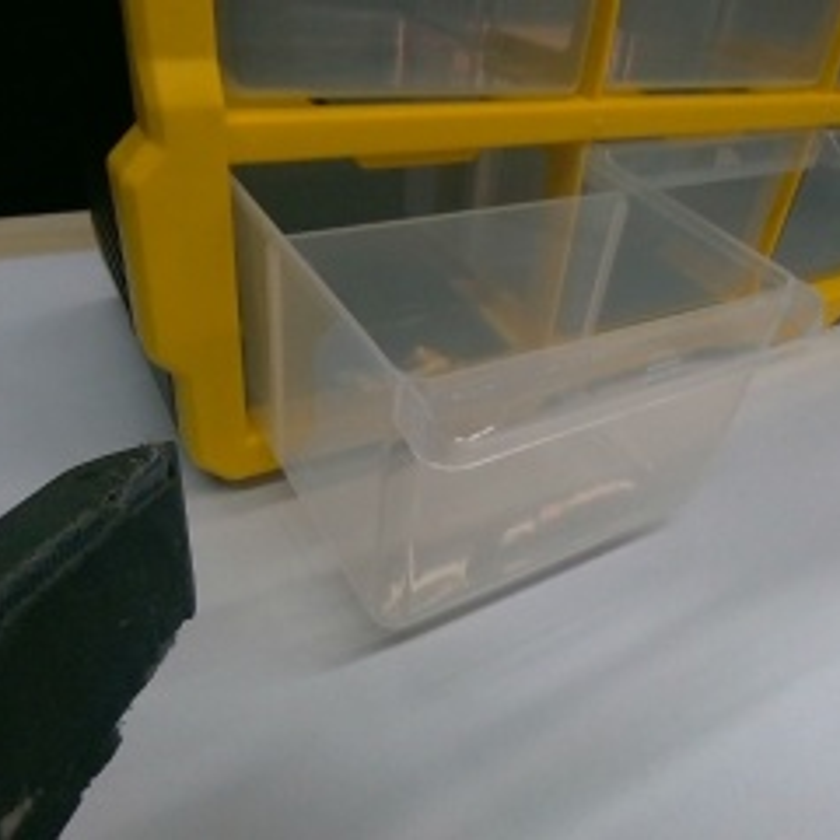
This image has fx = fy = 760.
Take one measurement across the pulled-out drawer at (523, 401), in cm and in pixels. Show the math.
Real size ≈ 10.7 cm
Endpoints: (521, 578), (527, 203)
Size in pixels = √((527 - 521)² + (578 - 203)²) = 375 px
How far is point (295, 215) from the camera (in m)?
0.220
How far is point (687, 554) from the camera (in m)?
0.261
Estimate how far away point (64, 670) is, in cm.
6.4
